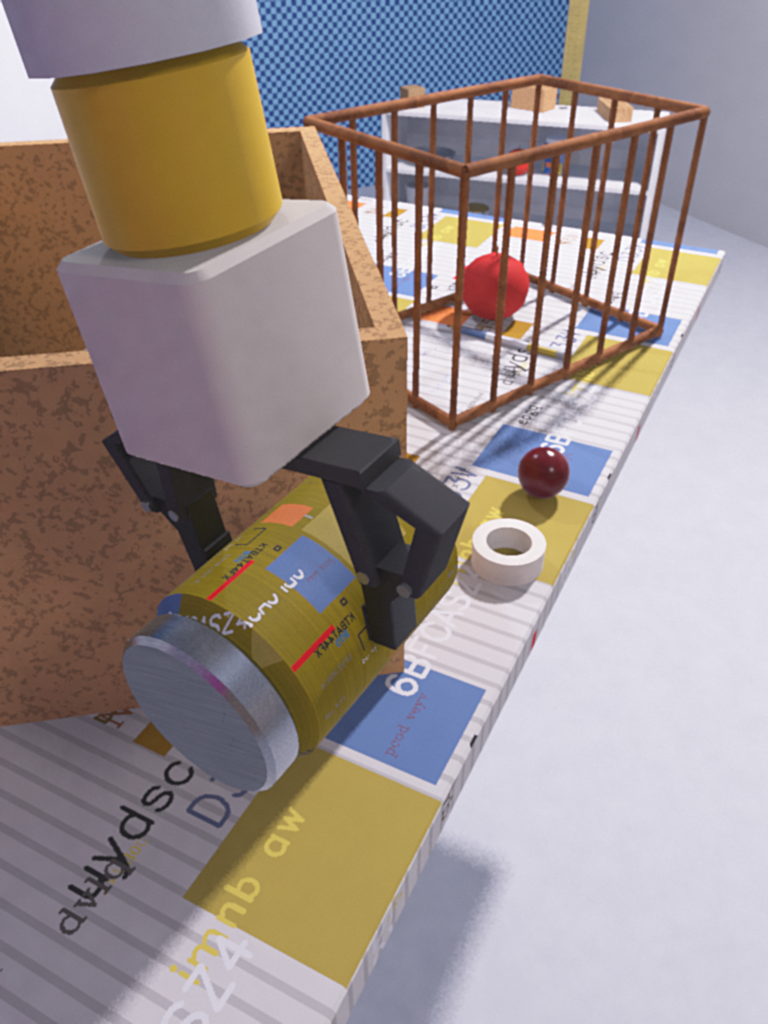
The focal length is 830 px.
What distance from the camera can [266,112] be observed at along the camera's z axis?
3869mm

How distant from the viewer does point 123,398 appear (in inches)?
9.30

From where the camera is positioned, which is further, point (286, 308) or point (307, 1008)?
point (307, 1008)

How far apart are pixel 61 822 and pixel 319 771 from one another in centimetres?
13.4

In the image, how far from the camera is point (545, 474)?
2.018ft

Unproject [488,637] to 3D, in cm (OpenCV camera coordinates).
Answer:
(6.6, 7.9, 52.5)

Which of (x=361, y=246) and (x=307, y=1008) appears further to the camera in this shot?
(x=361, y=246)

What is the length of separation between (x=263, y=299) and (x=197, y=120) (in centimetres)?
4.3

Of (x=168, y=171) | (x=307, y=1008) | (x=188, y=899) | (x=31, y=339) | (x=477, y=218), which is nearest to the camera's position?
(x=168, y=171)

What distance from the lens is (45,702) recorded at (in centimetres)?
46.7

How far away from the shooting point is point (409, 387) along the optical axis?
78.3 centimetres

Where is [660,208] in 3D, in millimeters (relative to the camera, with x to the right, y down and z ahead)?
(1322, -1452, 3969)

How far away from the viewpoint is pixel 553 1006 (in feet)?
3.85

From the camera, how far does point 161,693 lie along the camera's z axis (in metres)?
0.27

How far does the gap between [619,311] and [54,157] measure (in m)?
0.57

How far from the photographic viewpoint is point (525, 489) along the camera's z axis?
631mm

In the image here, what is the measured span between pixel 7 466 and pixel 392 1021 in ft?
3.58
